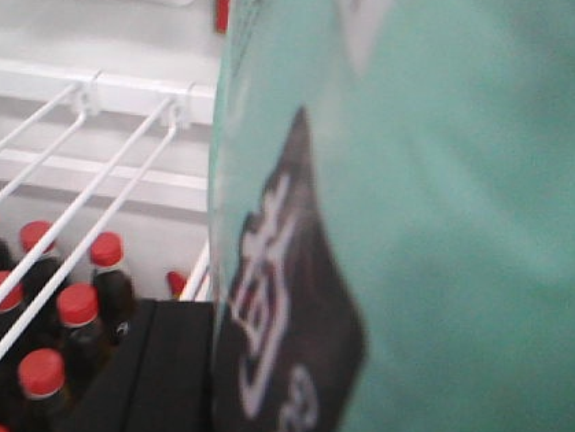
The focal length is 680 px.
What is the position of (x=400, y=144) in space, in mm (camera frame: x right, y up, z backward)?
(11, 7, -64)

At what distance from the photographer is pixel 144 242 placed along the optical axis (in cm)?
70.2

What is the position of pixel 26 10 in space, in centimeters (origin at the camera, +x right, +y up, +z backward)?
(-22.3, 17.6, -56.3)

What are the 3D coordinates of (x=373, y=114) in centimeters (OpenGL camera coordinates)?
(0.9, 1.0, -6.7)

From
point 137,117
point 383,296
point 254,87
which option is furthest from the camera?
point 137,117

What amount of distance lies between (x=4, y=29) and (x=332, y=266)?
595 millimetres

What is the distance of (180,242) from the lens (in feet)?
2.26

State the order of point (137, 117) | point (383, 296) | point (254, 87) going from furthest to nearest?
point (137, 117), point (254, 87), point (383, 296)

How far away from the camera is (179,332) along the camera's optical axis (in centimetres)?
9.9

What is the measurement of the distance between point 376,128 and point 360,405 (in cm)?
2.6

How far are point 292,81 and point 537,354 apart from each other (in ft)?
0.14

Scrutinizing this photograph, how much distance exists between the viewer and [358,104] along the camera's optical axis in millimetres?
69

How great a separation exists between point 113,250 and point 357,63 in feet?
1.89

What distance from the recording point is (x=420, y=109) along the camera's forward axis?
0.206ft

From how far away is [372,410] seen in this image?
0.06 m

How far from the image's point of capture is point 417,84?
6.3 cm

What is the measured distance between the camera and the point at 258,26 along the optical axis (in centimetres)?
9.6

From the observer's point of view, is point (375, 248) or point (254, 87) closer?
point (375, 248)

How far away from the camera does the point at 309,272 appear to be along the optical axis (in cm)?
7.0

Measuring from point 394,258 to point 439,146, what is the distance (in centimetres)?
1.1

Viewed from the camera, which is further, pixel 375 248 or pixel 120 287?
pixel 120 287
